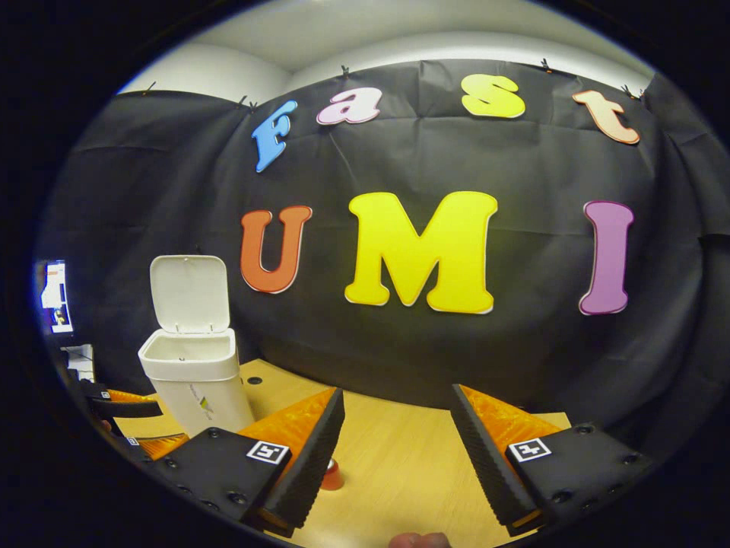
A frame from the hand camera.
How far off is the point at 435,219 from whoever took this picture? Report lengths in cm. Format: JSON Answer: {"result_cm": 52}
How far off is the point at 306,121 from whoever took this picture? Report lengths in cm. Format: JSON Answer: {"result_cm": 68}
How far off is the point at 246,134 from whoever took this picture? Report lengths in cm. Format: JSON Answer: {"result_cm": 85}
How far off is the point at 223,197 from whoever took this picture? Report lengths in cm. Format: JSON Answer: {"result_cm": 86}
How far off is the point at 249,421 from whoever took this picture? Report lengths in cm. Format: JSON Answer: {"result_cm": 36}
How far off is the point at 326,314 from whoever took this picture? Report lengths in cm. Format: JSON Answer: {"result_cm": 64}
